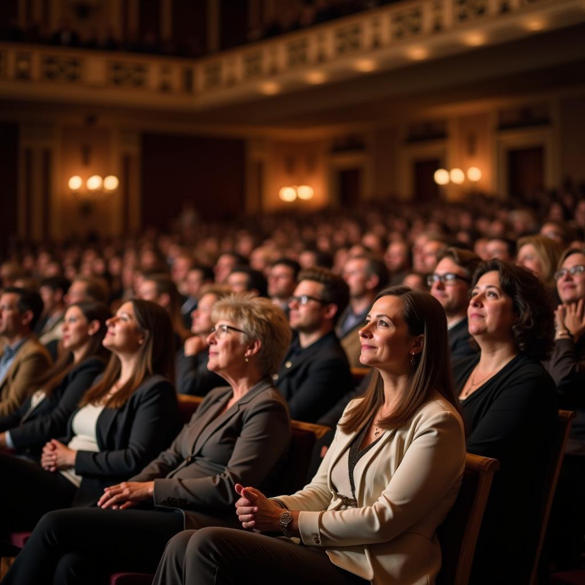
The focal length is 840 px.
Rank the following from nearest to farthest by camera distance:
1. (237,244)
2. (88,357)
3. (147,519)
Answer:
(147,519), (88,357), (237,244)

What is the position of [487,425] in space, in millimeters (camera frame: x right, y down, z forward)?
(520, 355, 2236)

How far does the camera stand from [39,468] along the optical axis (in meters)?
2.99

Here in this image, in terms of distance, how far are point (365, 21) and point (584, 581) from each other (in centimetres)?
1087

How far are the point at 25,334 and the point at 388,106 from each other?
11.1m

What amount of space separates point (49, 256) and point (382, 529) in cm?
842

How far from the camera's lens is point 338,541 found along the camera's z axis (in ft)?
6.54

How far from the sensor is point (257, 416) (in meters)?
2.52

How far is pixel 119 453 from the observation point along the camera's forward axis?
2855mm

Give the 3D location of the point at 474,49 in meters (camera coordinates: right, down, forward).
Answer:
(2.34, -3.12, 10.77)

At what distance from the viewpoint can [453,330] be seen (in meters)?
3.33

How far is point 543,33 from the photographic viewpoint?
9844 millimetres

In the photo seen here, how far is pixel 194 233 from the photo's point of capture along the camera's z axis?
13.8 meters

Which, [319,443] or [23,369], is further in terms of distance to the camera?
[23,369]

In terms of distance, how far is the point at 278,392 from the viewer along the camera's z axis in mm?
2621

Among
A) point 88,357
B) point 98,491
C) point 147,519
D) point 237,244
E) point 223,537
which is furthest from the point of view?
point 237,244

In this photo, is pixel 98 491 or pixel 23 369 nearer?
pixel 98 491

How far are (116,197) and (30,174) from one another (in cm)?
168

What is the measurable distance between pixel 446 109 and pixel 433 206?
14.6 ft

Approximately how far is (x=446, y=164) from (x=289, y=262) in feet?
37.6

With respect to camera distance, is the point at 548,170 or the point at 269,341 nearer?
the point at 269,341

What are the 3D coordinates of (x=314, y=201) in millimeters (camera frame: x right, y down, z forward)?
(481, -1994, 18312)

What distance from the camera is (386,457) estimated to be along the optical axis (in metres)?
2.02
